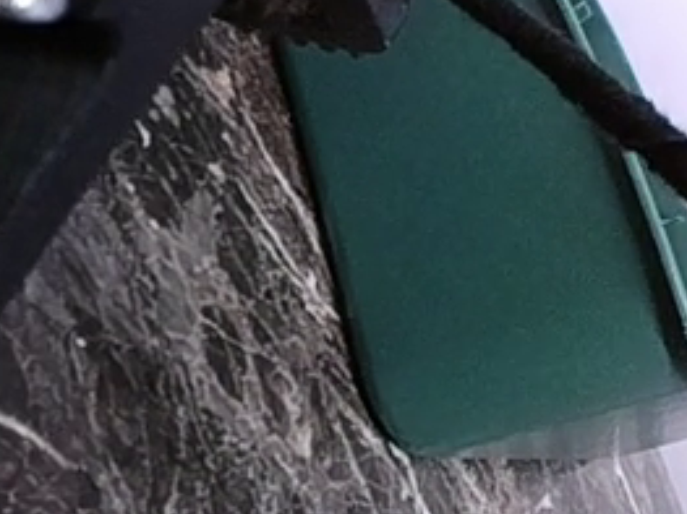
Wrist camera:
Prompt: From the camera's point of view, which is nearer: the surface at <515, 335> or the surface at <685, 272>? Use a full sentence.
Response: Of the surface at <515, 335> and the surface at <685, 272>, the shallower in depth is the surface at <515, 335>.

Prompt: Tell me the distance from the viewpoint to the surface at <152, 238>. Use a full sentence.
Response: The estimated depth of the surface at <152, 238> from the camera is 17.1 cm.

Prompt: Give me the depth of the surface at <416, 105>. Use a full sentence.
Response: The estimated depth of the surface at <416, 105> from the camera is 22.6 cm.

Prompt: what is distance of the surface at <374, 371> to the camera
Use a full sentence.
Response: The z-distance from the camera to the surface at <374, 371> is 22.1 cm.

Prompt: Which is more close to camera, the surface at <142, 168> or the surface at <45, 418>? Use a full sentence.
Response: In this photo, of the surface at <142, 168> and the surface at <45, 418>, the one closer to the camera is the surface at <45, 418>.

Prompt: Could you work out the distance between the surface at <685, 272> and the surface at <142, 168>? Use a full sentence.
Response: The straight-line distance between the surface at <685, 272> and the surface at <142, 168> is 36.2 cm.

